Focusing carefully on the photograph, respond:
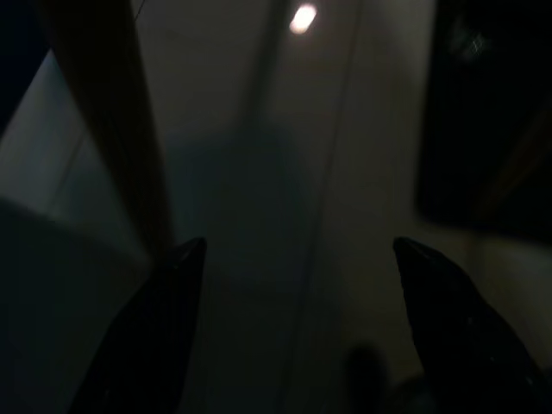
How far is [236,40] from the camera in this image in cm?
87.3

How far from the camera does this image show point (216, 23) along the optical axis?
2.893 feet

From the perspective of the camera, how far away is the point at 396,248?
113 mm

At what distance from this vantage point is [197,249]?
0.106 metres

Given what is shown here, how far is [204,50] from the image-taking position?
863 millimetres

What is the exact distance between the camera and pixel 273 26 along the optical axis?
885mm

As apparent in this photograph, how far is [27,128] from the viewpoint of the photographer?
2.578 ft

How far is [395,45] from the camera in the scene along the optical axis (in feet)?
2.882

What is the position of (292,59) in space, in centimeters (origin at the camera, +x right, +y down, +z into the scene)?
(4.1, -37.1, 86.4)

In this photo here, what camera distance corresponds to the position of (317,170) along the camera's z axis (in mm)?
784
